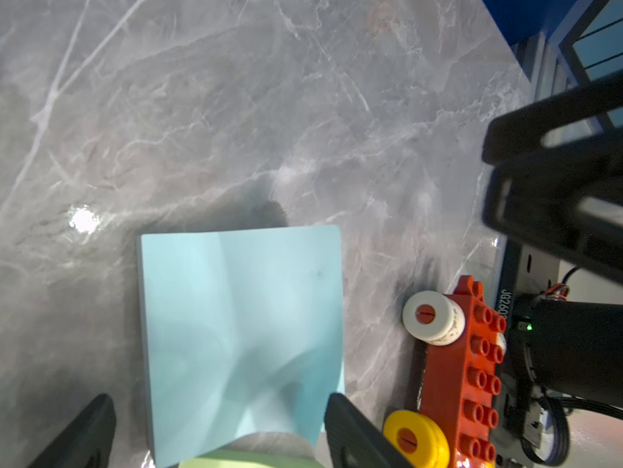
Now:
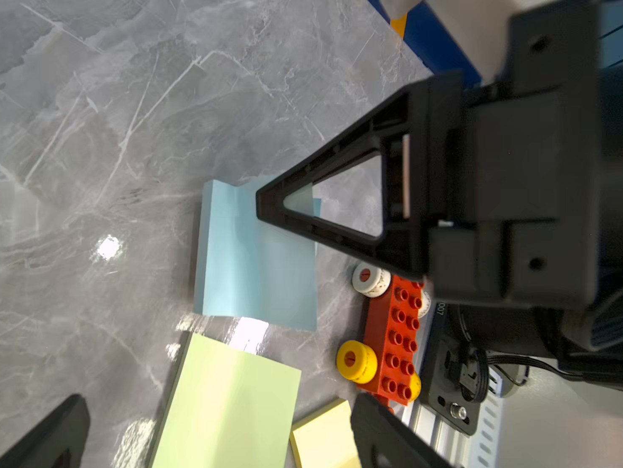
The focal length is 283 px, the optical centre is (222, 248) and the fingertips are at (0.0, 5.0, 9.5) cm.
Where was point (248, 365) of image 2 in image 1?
out of view
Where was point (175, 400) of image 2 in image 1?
out of view
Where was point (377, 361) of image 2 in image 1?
[449, 446]
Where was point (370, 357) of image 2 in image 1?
[440, 441]
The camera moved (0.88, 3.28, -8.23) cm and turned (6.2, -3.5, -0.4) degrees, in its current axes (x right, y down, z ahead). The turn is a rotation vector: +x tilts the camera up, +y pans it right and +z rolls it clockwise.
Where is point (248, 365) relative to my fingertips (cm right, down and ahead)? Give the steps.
Match in image 1: out of view, so can't triangulate
Depth ≈ 18.8 cm
Right of the camera ≈ 1.8 cm
Down from the camera ≈ 7.3 cm
Offset = (right, down, depth) - fingertips = (1.8, 7.3, 18.8) - (0.0, 5.0, 9.5) = (1.8, 2.3, 9.3) cm
Between the fingers? no
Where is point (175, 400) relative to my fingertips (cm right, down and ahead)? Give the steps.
Match in image 1: out of view, so can't triangulate
Depth ≈ 17.0 cm
Right of the camera ≈ -2.8 cm
Down from the camera ≈ 8.5 cm
Offset = (right, down, depth) - fingertips = (-2.8, 8.5, 17.0) - (0.0, 5.0, 9.5) = (-2.8, 3.5, 7.5) cm
Between the fingers? no
